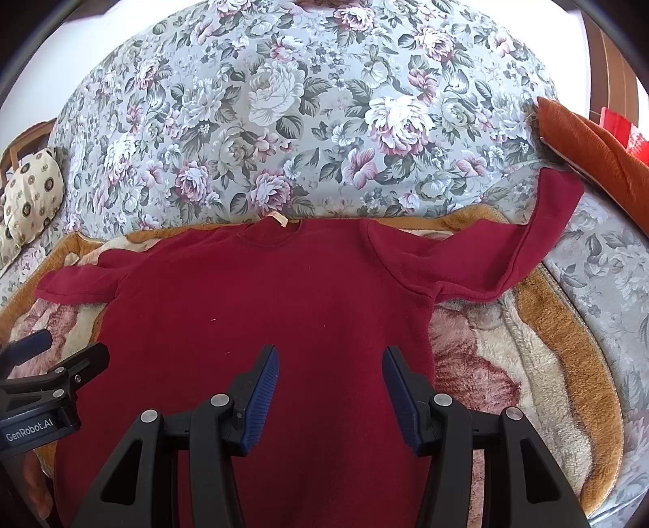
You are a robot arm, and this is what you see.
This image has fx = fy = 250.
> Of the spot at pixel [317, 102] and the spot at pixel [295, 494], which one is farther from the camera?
The spot at pixel [317, 102]
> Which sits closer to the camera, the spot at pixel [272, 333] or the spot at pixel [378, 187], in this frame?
The spot at pixel [272, 333]
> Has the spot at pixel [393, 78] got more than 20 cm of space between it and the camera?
Yes
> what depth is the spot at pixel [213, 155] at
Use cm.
36.7 cm
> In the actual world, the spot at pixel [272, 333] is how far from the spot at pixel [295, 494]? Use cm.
13.2 cm
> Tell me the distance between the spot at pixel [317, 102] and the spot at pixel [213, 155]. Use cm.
20.4 cm
